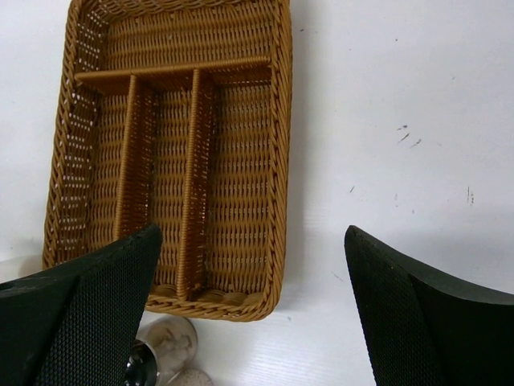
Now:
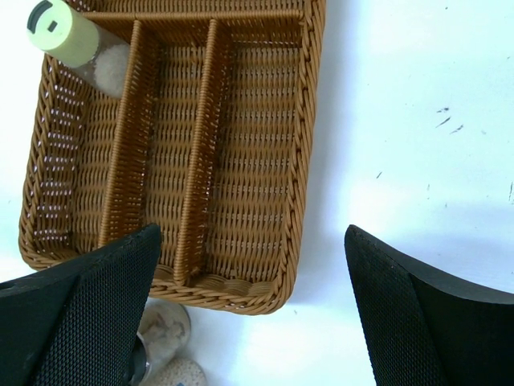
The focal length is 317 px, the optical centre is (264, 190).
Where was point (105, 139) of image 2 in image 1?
[112, 177]
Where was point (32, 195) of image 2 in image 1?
[52, 231]
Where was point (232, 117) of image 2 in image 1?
[220, 149]
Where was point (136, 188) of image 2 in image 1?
[142, 218]
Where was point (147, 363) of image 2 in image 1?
[158, 373]
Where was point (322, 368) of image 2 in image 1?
[317, 368]
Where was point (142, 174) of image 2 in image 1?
[146, 205]
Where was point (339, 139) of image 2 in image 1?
[314, 160]
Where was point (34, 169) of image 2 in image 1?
[53, 208]
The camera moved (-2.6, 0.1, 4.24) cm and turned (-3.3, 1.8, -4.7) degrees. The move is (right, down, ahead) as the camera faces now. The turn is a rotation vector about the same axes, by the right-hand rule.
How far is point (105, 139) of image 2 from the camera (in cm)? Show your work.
In image 1: (112, 177)
Lens distortion: small
Without the rotation = (112, 177) rotated by (3.3, -1.8, 4.7) degrees = (101, 145)
Disparity in y = 145 - 139 = 6 px, too small to triangulate
Estimated depth ~ 37.5 cm
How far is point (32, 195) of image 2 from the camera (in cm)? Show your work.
In image 1: (52, 231)
Lens distortion: small
Without the rotation = (52, 231) rotated by (3.3, -1.8, 4.7) degrees = (36, 195)
Disparity in x = 36 - 32 = 4 px, too small to triangulate
Estimated depth ~ 33.1 cm
